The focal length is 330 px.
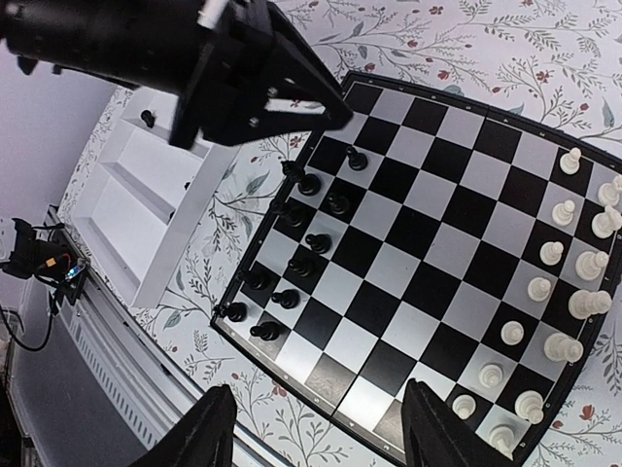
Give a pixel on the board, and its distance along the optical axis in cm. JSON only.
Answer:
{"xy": [456, 243], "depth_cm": 21.9}

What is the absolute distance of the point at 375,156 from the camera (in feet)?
0.86

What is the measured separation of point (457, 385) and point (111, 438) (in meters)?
0.44

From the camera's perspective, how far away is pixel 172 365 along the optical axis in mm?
322

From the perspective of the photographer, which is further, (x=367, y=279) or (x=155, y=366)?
(x=155, y=366)

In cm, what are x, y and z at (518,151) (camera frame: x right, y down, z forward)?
(15.5, -6.0, 21.3)

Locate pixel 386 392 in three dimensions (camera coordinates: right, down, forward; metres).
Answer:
(0.052, 0.114, 0.213)

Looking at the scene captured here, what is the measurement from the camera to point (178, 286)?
34.5 centimetres

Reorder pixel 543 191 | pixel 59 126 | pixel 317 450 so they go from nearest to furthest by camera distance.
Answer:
pixel 543 191, pixel 317 450, pixel 59 126

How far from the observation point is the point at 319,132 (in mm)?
293

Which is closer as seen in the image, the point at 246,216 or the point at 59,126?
the point at 246,216

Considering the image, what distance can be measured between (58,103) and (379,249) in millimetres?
707

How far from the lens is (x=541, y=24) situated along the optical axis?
0.777ft

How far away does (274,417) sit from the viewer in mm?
259

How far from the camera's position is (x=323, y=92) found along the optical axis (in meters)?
0.18

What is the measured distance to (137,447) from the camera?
12.44 inches

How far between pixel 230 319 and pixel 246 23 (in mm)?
230

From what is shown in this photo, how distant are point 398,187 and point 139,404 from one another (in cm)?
37.8
